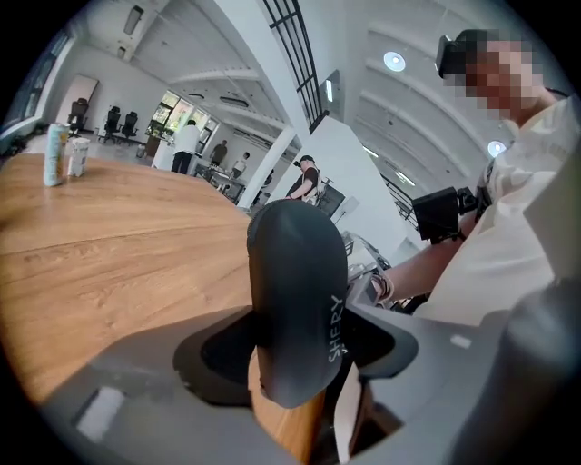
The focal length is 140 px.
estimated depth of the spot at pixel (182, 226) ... 307 mm
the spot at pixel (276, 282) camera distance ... 85 mm
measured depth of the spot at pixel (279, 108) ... 2268 mm
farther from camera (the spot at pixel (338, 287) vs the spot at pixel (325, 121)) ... the spot at pixel (325, 121)
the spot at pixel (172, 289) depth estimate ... 174 mm
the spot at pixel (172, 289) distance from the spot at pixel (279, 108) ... 3491 mm
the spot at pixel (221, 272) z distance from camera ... 277 mm
